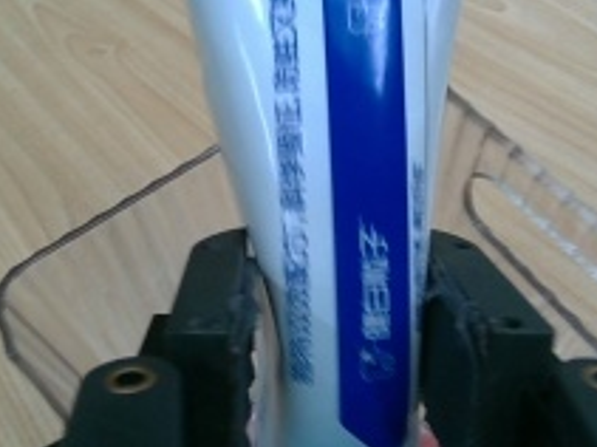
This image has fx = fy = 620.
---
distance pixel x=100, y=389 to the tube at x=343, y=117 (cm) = 4.3
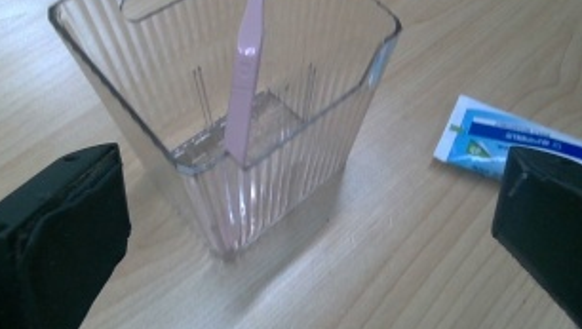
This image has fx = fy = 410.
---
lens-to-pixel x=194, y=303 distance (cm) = 21.0
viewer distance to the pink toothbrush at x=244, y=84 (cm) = 18.7
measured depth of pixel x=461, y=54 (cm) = 31.3
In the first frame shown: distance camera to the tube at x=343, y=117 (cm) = 7.8
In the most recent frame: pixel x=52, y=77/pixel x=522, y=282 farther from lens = pixel x=52, y=77
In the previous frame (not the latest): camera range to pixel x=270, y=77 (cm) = 7.9
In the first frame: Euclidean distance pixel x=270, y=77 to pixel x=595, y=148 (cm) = 21.8
